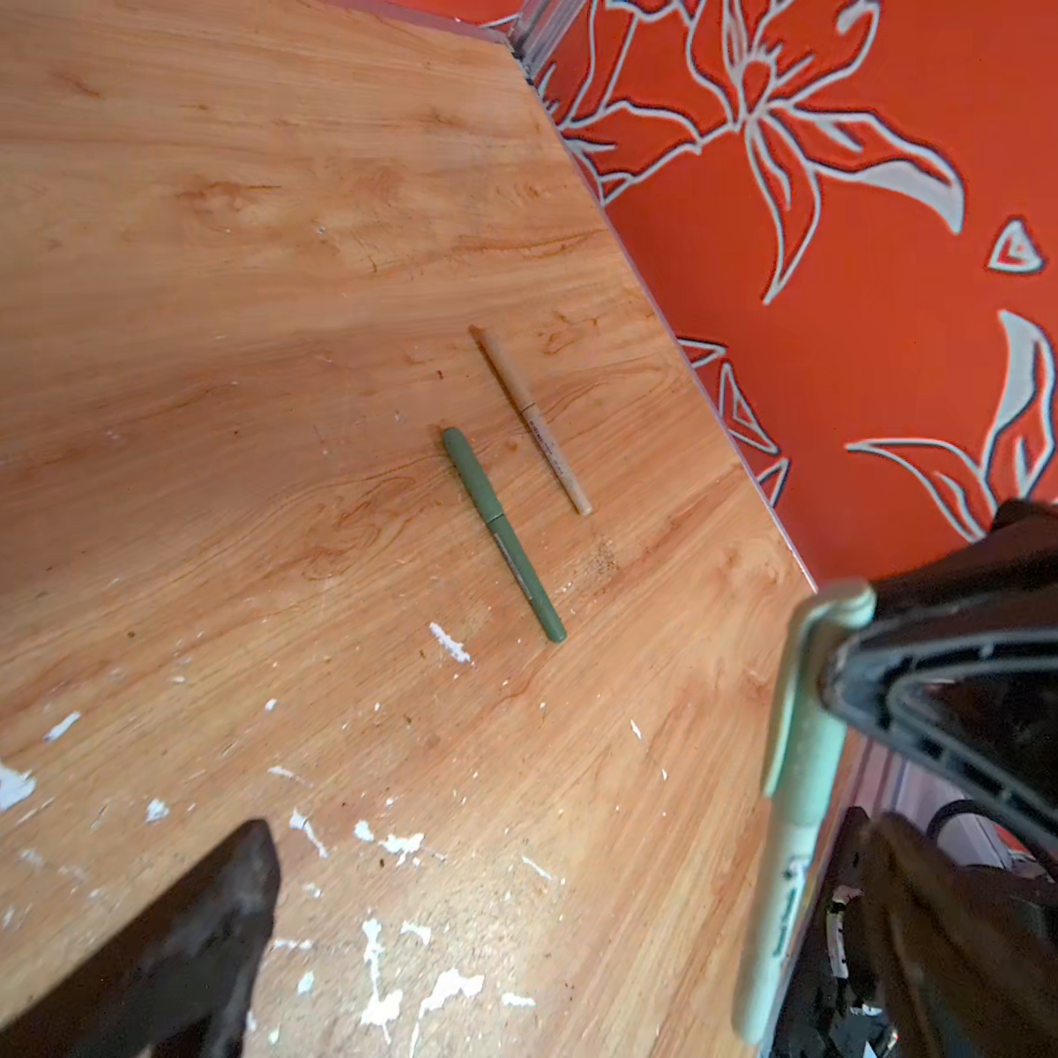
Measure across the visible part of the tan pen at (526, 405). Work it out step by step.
True size ≈ 14.0 cm
Edge pixels: (481, 329), (590, 512)
Size in the image = √((590 − 481)² + (512 − 329)²) = 213 px
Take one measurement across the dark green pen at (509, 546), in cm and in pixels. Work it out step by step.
True size ≈ 13.7 cm
Edge pixels: (448, 429), (560, 642)
Size in the image = √((560 − 448)² + (642 − 429)²) = 241 px
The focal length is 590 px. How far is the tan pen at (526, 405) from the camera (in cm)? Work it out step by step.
Depth = focal length × true size / size in the image = 590 × 14.0 / 213 = 38.8 cm
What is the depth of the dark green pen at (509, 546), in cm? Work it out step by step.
Depth = focal length × true size / size in the image = 590 × 13.7 / 241 = 33.5 cm
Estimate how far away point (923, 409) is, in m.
0.559
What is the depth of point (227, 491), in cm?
27.4
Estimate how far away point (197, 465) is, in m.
0.270
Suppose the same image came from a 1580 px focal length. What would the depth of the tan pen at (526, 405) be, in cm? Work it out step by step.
Depth = focal length × true size / size in the image = 1580 × 14.0 / 213 = 103.8 cm
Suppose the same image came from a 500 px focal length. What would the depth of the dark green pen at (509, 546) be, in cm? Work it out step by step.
Depth = focal length × true size / size in the image = 500 × 13.7 / 241 = 28.4 cm
